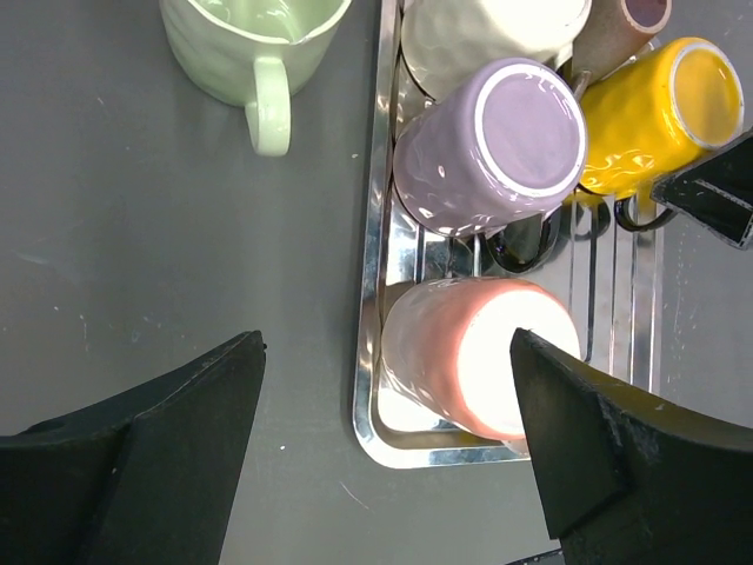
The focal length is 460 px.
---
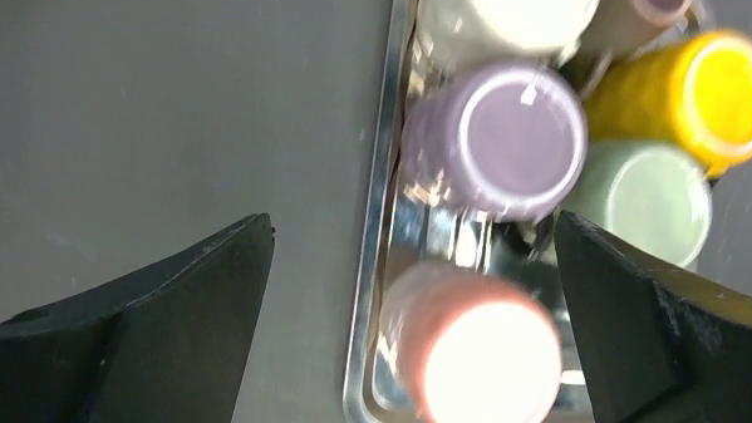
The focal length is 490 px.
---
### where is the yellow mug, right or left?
right

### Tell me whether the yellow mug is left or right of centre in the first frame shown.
right

